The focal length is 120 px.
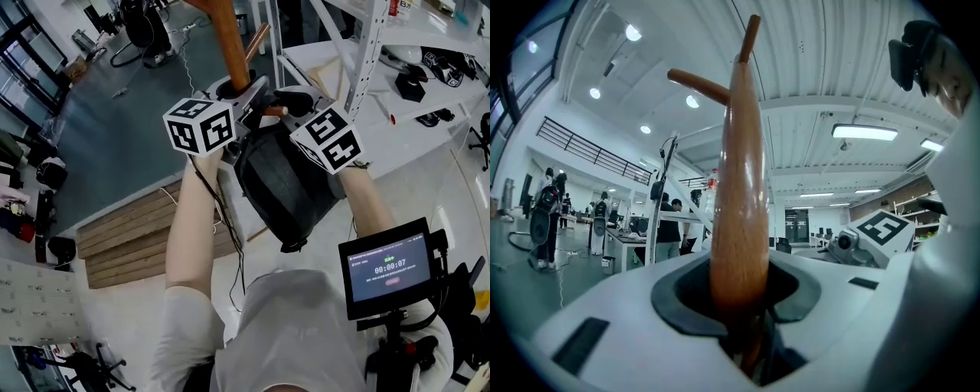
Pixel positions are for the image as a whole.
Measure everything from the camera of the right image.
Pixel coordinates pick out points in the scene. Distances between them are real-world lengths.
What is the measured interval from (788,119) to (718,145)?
1535mm

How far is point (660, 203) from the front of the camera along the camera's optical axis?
0.605 metres

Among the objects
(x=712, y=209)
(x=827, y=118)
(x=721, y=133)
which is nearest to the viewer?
(x=712, y=209)

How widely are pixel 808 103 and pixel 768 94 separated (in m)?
0.506

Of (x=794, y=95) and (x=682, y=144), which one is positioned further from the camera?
(x=794, y=95)

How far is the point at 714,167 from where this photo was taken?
953mm

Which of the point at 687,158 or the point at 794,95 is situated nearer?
the point at 687,158

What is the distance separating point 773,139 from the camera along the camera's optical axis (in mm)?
2018

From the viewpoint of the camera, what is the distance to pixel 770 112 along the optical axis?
1.244m

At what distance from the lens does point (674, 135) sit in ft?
2.298

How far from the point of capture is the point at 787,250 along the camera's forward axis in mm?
2527

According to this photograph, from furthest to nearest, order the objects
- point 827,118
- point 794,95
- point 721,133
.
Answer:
1. point 827,118
2. point 794,95
3. point 721,133

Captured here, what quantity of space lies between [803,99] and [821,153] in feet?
5.302

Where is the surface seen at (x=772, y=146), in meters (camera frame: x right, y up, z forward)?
(0.770, 1.017, 2.225)

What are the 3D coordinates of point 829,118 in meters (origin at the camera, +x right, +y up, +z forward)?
(1.473, 1.201, 1.311)

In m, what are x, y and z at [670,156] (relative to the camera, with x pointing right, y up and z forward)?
(-0.414, 0.258, 0.671)

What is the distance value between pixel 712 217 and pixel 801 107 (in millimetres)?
1593

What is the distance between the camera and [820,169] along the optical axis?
273.3 centimetres

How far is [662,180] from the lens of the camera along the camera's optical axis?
598mm

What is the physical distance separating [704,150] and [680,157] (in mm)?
199

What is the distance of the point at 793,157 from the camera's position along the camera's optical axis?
252.6 cm

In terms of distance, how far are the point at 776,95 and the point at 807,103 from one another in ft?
1.307
